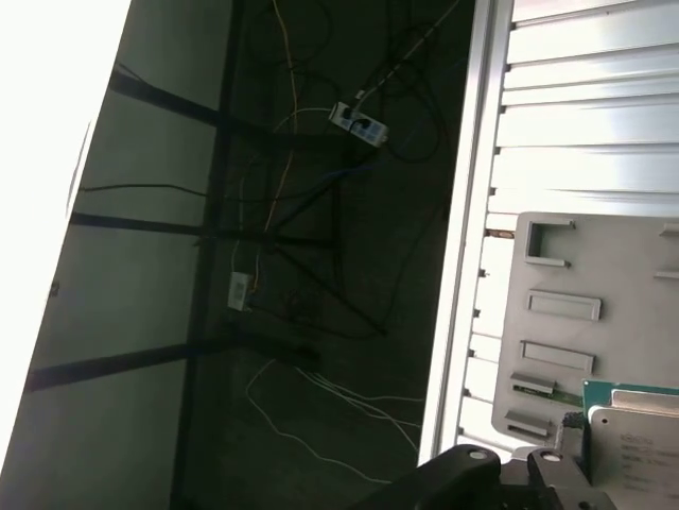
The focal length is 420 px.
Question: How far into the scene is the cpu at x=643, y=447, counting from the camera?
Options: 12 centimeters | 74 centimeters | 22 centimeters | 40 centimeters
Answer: 12 centimeters

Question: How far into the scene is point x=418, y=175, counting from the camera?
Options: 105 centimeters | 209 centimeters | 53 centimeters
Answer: 105 centimeters

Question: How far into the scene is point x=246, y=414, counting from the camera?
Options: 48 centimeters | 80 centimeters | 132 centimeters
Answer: 132 centimeters

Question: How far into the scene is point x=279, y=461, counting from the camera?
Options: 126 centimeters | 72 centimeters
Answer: 126 centimeters

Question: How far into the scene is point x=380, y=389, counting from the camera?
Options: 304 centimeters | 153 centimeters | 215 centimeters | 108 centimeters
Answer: 108 centimeters

